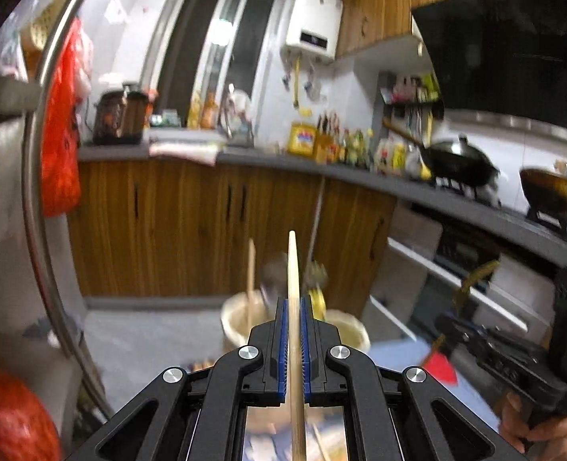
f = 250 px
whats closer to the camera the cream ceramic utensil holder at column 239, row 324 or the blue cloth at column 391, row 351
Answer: the cream ceramic utensil holder
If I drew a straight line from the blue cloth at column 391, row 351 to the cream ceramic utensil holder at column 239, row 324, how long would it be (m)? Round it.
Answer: 0.3 metres
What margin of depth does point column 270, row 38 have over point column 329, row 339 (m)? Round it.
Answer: 1.3 metres
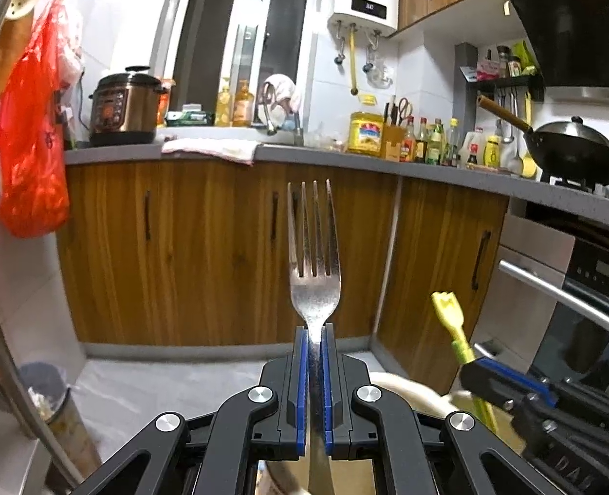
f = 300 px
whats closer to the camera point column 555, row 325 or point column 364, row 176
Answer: point column 555, row 325
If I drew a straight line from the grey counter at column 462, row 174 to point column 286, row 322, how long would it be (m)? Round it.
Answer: 0.8 metres
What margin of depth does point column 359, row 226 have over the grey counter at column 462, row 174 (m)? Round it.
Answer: 0.3 metres
